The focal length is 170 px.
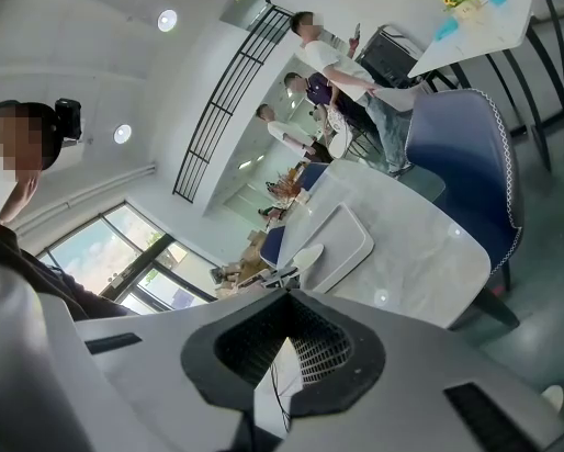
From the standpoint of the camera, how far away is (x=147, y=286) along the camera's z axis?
2.854 m

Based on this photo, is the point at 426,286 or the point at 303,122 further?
the point at 303,122

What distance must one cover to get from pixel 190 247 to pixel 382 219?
4.640m

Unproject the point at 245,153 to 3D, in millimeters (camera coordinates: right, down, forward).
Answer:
(-1160, -2249, 4786)

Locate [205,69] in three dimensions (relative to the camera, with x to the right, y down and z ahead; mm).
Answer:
(-1950, -3801, 2863)

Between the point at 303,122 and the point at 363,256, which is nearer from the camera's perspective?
the point at 363,256

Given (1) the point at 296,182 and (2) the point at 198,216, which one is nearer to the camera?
(1) the point at 296,182

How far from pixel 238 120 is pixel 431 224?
448.5cm

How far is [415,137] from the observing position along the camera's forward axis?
1.314ft

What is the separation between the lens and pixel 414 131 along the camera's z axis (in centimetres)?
39.4

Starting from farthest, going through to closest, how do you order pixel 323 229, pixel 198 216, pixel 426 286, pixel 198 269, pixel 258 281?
pixel 198 216 > pixel 198 269 > pixel 323 229 > pixel 258 281 > pixel 426 286

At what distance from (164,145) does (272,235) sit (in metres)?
4.982

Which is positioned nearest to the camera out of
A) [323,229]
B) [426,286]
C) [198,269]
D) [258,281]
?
[426,286]

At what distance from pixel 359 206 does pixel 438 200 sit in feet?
1.384

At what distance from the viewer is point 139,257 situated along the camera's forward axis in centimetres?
310.0

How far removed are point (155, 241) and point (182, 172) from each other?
2.173m

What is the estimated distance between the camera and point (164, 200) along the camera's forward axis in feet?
14.283

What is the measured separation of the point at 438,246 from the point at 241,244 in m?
5.100

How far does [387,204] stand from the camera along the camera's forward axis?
1.220 ft

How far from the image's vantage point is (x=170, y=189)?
15.604 feet

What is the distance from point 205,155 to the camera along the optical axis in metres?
4.143

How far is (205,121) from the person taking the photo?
3.631m

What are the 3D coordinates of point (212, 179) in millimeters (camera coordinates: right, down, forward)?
(-2042, -1329, 4514)
